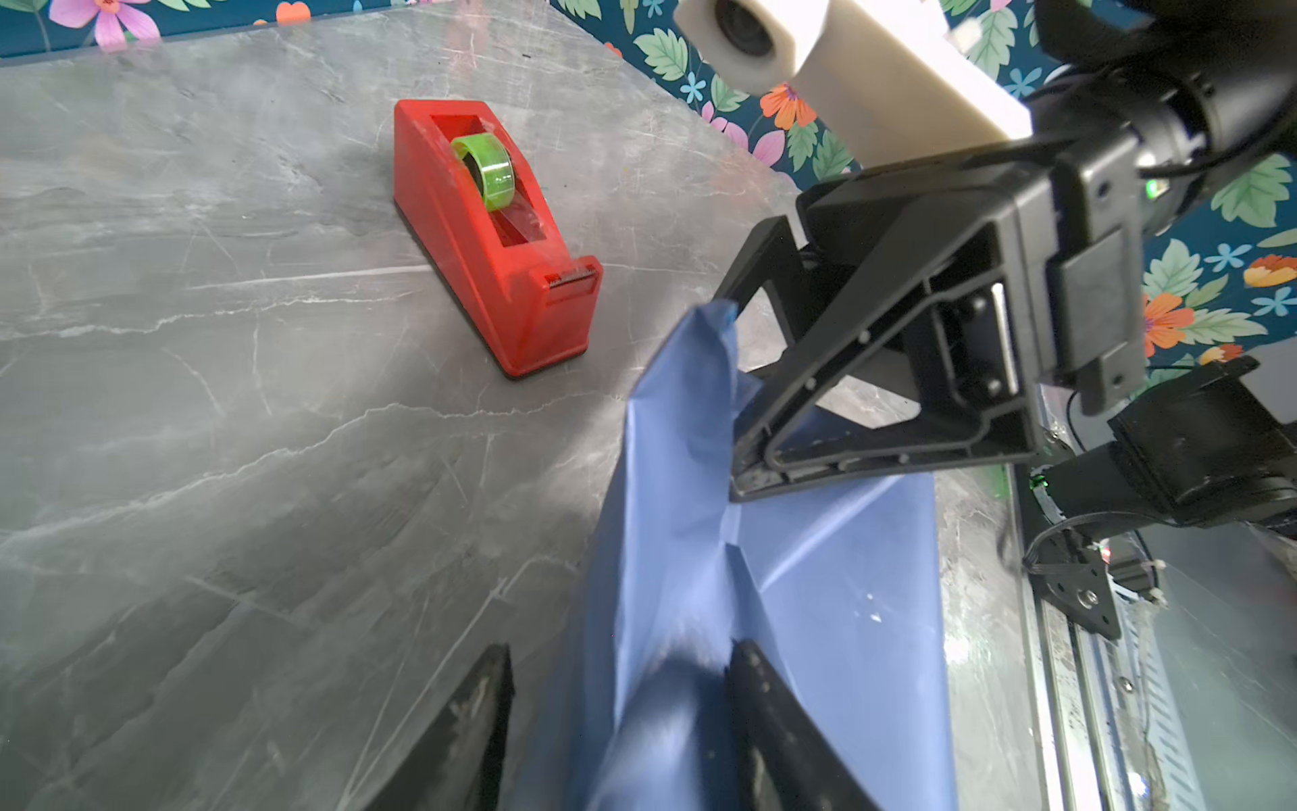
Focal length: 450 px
- Determine the physical width of the red tape dispenser. I need it in centimetres.
= 7.8
